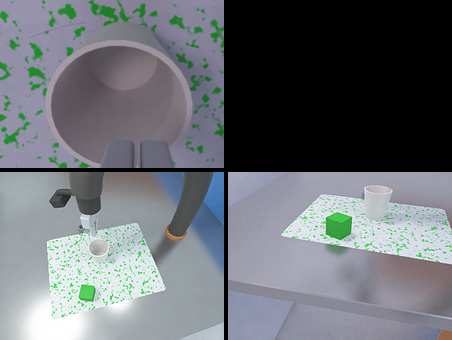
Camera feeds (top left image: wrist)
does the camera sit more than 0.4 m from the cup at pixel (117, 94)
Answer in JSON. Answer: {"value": false}
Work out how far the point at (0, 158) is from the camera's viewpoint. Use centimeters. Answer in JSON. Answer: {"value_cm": 31.1}
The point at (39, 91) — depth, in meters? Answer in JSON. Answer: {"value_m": 0.284}
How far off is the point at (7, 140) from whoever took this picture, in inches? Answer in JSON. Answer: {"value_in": 11.9}
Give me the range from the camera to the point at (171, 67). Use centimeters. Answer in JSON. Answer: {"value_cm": 18.4}
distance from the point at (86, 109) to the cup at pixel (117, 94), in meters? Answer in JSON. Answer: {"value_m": 0.038}
